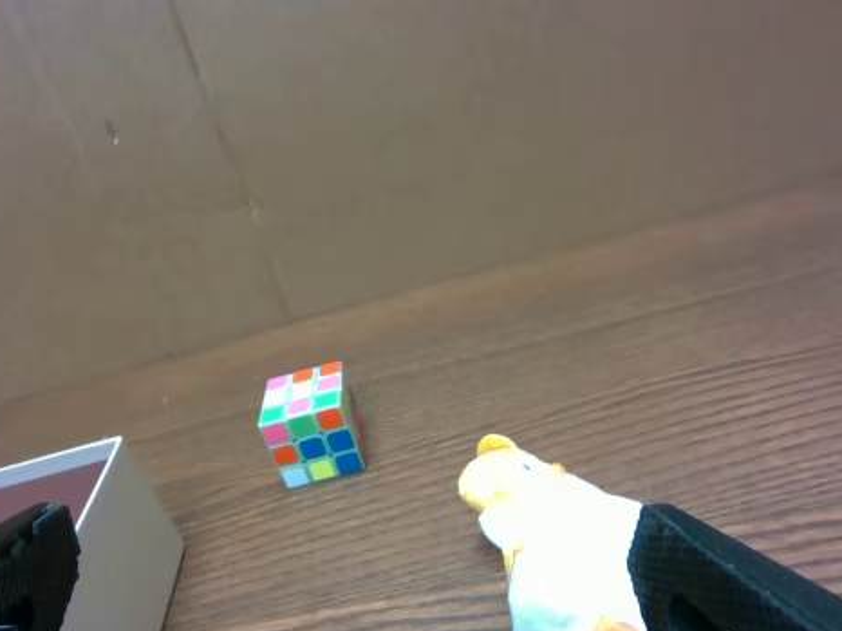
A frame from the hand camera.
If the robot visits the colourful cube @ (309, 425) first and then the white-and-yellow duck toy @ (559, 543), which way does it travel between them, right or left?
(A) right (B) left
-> A
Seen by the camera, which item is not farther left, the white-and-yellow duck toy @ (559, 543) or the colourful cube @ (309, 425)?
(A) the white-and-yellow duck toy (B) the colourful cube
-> A
